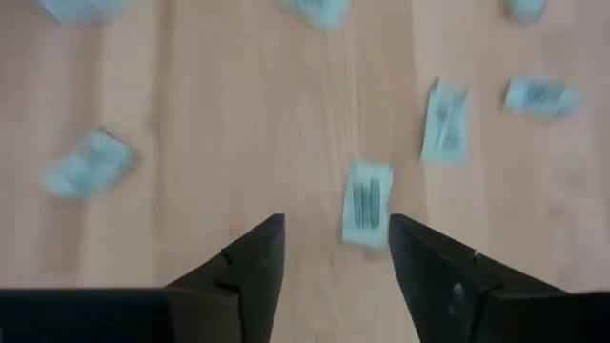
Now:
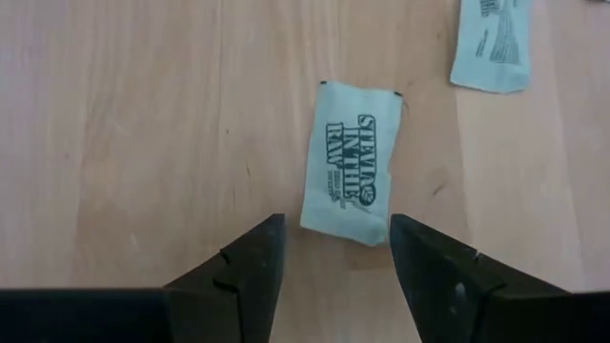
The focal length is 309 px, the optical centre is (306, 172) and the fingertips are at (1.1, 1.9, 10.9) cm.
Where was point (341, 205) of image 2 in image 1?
[362, 227]
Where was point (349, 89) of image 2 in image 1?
[365, 164]
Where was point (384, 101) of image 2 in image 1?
[384, 170]
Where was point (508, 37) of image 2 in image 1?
[453, 133]
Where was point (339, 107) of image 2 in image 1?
[360, 174]
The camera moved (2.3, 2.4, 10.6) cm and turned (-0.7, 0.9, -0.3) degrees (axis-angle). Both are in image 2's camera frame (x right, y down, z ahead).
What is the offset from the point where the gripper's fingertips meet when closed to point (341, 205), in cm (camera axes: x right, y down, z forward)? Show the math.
In image 1: (362, 227)
Lens distortion: small
Without the rotation = (362, 227) rotated by (0.7, -0.9, 0.3) degrees = (357, 223)
Disparity in y = 223 - 205 = 18 px
Pixels from centre = 223 - 172 = 51 px
Depth = (focal length * move down - pixels from centre * move ahead) / disparity = (309 * 2.4 - 51 * 10.6) / 18 = (741.6 - 540.6) / 18 = 201 / 18 = 11.2 cm
Right of the camera = (x - centre x) * depth / focal length = (341 - 306) * 11.2 / 309 = 1.3 cm
Down from the camera = (y - centre y) * depth / focal length = (205 - 172) * 11.2 / 309 = 1.2 cm
Offset = (right, down, depth) - fingertips = (1.3, 1.2, 11.2) - (1.1, 1.9, 10.9) = (0.2, -0.7, 0.3) cm
Would closing now pinch that exact spot? maybe
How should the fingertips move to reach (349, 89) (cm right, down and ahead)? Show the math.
In image 1: (365, 164)
Lens distortion: small
Without the rotation = (365, 164) rotated by (0.7, -0.9, 0.3) degrees = (360, 161)
Disparity in y = 161 - 89 = 72 px
Pixels from centre = 161 - 172 = -11 px
Depth = (focal length * move down - pixels from centre * move ahead) / disparity = (309 * 2.4 - (-11) * 10.6) / 72 = (741.6 - (-116.6)) / 72 = 858.2 / 72 = 11.9 cm
Right of the camera = (x - centre x) * depth / focal length = (349 - 306) * 11.9 / 309 = 1.7 cm
Down from the camera = (y - centre y) * depth / focal length = (89 - 172) * 11.9 / 309 = -3.2 cm
Offset = (right, down, depth) - fingertips = (1.7, -3.2, 11.9) - (1.1, 1.9, 10.9) = (0.6, -5.1, 1.0) cm
Would closing now pinch that exact spot? no
